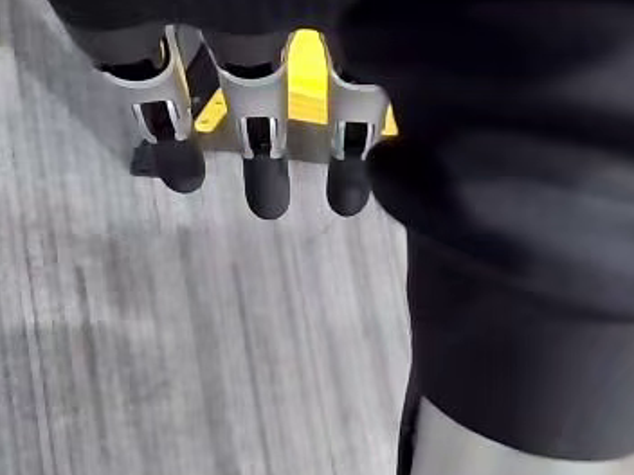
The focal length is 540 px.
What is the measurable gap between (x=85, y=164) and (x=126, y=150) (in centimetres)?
5.0

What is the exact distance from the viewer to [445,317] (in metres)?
0.06

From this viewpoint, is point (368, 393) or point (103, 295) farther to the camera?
point (368, 393)

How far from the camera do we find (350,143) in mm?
169

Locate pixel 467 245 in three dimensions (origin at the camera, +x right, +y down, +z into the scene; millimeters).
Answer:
(16, 1, 55)

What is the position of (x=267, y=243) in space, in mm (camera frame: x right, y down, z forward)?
(-66, 10, 728)

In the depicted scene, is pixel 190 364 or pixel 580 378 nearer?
pixel 580 378

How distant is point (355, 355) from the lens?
75.2cm

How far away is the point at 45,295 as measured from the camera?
585mm

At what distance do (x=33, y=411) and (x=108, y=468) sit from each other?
0.308ft

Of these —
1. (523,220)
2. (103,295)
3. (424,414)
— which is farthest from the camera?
(103,295)

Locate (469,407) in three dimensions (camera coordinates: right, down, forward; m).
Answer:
(0.019, 0.022, 0.066)

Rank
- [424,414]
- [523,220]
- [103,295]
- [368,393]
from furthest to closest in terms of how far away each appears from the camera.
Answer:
[368,393], [103,295], [424,414], [523,220]

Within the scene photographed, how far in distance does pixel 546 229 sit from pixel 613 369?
0.071 ft

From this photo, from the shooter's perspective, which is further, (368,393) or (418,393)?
(368,393)

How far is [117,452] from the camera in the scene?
0.57 m

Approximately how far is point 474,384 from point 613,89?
3.7 cm

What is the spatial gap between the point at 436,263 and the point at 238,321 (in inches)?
24.87

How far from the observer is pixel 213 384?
0.64 m

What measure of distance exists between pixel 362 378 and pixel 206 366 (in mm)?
227

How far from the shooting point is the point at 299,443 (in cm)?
67.3

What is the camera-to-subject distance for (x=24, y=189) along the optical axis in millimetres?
607

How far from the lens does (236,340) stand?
666 mm
